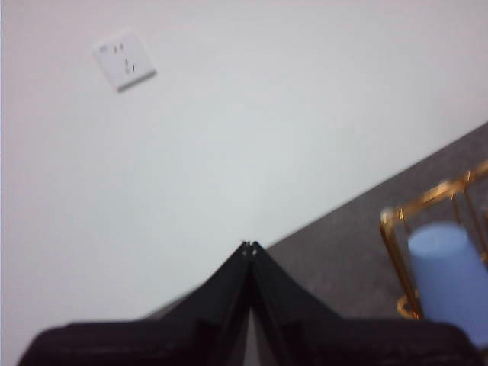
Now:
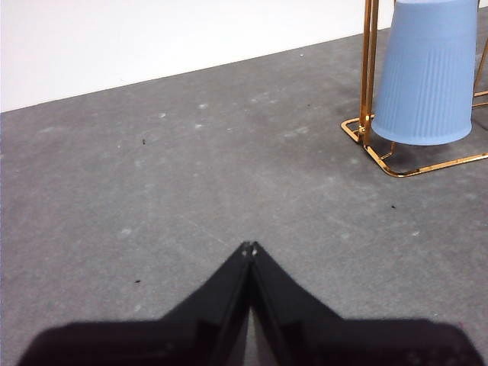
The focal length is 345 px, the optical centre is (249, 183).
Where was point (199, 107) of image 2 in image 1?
hidden
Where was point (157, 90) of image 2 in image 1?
hidden
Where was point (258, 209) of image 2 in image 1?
out of view
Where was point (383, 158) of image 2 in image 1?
hidden
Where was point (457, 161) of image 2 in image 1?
out of view
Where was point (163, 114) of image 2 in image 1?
hidden
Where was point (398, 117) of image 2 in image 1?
hidden
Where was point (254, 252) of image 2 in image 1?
on the gripper
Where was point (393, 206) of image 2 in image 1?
out of view
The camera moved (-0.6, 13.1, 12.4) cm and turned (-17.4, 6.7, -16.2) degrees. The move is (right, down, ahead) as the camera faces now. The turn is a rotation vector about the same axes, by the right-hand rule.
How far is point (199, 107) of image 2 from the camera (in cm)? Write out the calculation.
Same point in image 1: hidden, so can't triangulate
Estimated depth ≈ 54.4 cm
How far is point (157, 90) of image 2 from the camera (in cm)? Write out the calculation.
Same point in image 1: hidden, so can't triangulate
Estimated depth ≈ 63.3 cm
